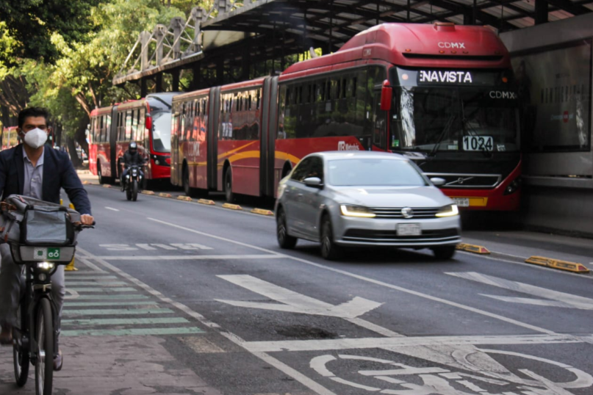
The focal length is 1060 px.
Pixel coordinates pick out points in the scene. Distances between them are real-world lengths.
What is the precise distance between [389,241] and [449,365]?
6722 mm

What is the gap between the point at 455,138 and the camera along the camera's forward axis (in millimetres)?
20116

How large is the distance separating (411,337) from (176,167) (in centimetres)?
3001

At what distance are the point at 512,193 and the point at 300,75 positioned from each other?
702 centimetres

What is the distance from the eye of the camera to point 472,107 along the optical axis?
20.3 metres

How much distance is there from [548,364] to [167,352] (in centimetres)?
277

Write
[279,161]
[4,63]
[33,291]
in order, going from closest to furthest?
[33,291] < [279,161] < [4,63]

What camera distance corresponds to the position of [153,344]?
26.7 feet

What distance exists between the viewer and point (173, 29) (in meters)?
51.6

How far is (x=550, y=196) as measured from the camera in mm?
21204

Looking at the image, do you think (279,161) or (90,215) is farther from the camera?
(279,161)

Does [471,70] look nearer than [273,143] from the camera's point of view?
Yes

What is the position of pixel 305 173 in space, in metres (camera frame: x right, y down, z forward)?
(0.14, -0.37, 16.33)

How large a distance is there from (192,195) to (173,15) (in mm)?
22508

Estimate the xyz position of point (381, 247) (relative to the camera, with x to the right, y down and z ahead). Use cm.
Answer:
(126, 74, 1563)

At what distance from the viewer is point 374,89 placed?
67.5 feet

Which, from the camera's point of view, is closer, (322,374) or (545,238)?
(322,374)

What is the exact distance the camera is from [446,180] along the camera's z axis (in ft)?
65.2

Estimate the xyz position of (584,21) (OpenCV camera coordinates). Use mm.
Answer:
(5320, -3252, 19574)

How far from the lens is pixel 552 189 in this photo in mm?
21109

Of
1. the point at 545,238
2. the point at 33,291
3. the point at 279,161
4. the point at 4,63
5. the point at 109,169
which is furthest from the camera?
the point at 109,169

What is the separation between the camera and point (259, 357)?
7.74m

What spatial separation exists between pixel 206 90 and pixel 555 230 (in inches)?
633
